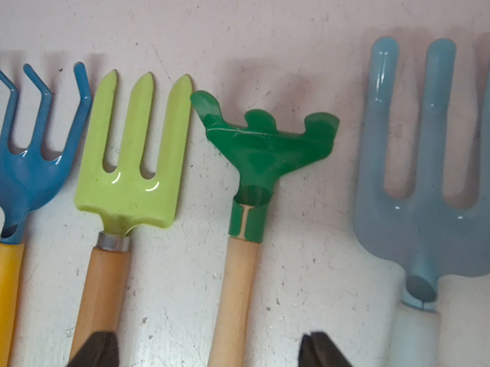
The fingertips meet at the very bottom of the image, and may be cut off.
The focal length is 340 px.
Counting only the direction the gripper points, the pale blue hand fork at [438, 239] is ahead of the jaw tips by 0.066 m.
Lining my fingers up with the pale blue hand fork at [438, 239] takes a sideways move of 0.103 m to the right.
